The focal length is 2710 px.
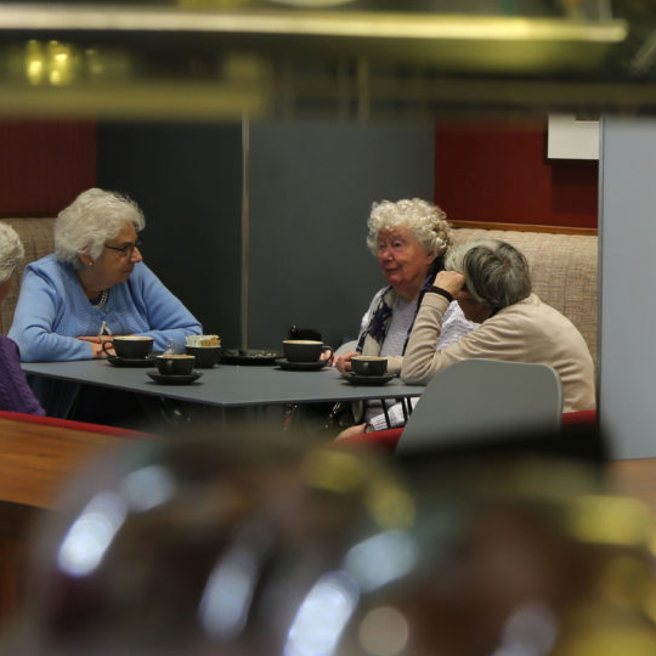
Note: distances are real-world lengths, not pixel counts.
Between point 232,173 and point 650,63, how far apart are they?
1237 cm

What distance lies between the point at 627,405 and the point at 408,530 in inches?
174

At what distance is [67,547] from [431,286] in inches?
340

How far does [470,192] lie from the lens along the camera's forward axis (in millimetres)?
13860

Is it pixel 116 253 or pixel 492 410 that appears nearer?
pixel 492 410

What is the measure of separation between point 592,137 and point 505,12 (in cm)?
1200

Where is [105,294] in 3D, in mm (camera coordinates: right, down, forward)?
(-826, -124, 10053)

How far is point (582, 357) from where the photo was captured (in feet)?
25.9

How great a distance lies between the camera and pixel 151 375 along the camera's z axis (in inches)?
322

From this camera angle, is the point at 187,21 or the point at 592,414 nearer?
the point at 187,21

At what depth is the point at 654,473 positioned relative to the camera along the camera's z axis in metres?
4.32

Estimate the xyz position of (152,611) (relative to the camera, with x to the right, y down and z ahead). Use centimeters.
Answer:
(-3, 5, 50)

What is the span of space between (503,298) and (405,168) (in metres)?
5.61

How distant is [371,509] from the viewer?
53cm

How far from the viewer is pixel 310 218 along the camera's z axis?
13.2m

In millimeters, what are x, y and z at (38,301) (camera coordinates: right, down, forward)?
(-1003, -90, 9393)

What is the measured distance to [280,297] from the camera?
42.7ft

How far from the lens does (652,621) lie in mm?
434

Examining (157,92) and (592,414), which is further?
(592,414)

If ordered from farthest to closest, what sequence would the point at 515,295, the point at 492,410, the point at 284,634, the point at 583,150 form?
the point at 583,150 > the point at 515,295 > the point at 492,410 > the point at 284,634

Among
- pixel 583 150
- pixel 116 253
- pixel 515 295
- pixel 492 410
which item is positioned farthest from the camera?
pixel 583 150

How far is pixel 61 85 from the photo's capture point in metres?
0.51

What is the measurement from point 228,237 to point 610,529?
12.5m
